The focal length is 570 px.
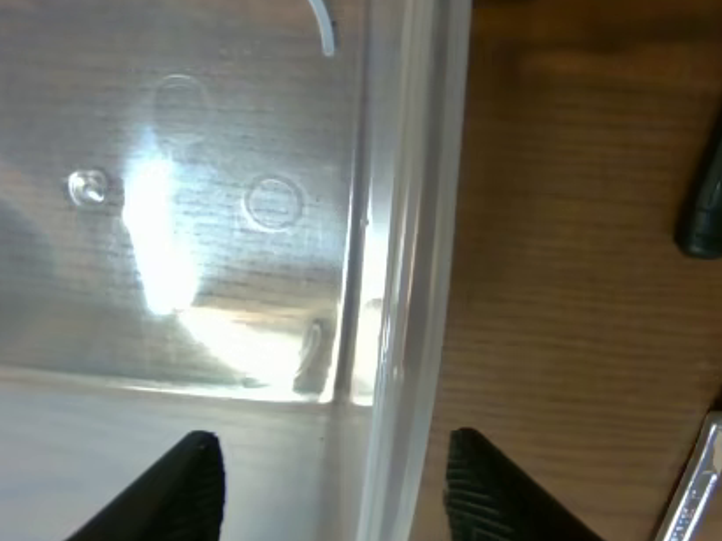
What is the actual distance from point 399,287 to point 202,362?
0.265 ft

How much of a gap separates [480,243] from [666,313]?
0.223ft

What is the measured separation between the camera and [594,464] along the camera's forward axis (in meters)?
0.23

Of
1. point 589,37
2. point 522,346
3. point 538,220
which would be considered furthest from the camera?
point 522,346

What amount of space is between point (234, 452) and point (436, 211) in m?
0.13

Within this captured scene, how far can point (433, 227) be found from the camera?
183 millimetres

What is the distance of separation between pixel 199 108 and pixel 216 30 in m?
0.02

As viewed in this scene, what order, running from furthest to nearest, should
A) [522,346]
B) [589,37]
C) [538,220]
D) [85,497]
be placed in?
[85,497], [522,346], [538,220], [589,37]

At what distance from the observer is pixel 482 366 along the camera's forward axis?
208 millimetres

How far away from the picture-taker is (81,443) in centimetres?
23.3

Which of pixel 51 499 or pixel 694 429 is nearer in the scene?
pixel 694 429

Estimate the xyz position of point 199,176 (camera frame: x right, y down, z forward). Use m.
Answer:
(-0.052, -0.030, 0.179)

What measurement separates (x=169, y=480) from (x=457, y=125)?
0.13 meters

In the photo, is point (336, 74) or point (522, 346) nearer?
point (336, 74)

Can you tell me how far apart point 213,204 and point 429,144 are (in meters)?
0.07

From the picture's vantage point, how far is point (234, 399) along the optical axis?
21.9 centimetres

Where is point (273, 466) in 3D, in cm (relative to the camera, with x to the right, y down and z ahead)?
(-3.7, 8.1, 23.4)

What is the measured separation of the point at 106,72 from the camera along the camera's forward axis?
0.17 metres

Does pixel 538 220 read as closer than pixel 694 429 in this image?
Yes

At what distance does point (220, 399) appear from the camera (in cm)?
21.9

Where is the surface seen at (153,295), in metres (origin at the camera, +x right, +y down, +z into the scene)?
(-0.074, 0.009, 0.199)

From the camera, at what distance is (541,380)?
0.21m

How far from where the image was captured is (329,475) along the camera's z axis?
0.772 feet
